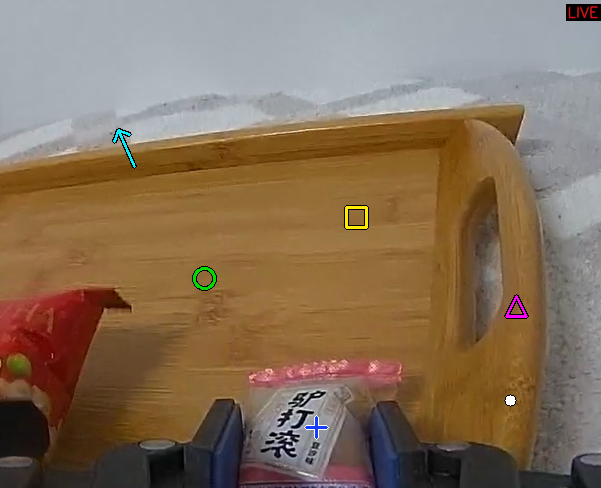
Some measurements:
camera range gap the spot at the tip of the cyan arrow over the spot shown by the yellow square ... 20.1 centimetres
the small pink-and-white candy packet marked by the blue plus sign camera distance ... 13.6 centimetres
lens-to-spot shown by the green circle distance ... 26.5 centimetres
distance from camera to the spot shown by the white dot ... 14.7 centimetres
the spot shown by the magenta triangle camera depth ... 16.9 centimetres
